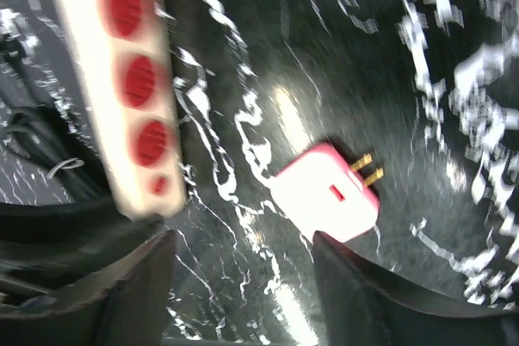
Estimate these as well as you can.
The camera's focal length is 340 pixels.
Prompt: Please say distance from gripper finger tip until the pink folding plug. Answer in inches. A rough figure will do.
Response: 4 inches from the fingertips.

